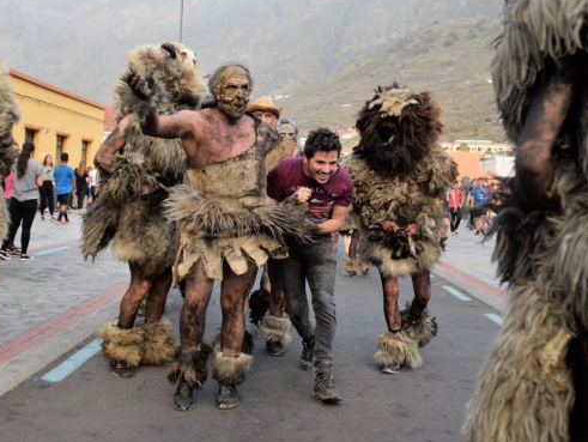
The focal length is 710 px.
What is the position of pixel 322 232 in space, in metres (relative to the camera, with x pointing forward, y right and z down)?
(4.94, 0.20, 0.08)

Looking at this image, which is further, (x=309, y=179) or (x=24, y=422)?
(x=309, y=179)

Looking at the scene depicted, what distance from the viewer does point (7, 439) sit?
3972 mm

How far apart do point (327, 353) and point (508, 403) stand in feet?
9.07

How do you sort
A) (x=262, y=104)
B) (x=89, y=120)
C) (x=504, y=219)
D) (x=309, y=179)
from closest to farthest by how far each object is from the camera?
(x=504, y=219)
(x=309, y=179)
(x=262, y=104)
(x=89, y=120)

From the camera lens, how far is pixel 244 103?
4569 mm

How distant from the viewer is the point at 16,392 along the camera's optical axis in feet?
15.8

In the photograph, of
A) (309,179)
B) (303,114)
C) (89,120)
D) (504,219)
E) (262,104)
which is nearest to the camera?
(504,219)

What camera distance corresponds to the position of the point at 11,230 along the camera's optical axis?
11608 mm

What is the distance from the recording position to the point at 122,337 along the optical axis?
5.42m

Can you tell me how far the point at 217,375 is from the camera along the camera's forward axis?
15.5ft

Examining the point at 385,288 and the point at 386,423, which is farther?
the point at 385,288

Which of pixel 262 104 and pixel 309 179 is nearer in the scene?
pixel 309 179

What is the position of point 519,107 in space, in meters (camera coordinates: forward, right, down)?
(2.38, 0.74, -0.38)

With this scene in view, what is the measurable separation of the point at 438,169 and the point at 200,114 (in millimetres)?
2237

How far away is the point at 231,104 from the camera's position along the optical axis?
14.8ft

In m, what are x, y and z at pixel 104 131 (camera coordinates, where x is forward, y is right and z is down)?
(41.45, -11.18, -5.31)

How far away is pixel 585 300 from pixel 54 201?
23.7 meters

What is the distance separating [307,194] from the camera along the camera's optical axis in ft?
15.7

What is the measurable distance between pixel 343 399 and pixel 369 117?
7.50 ft

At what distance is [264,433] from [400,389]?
1.44 metres

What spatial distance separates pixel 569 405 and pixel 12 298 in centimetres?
704

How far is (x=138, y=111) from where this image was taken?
12.2ft
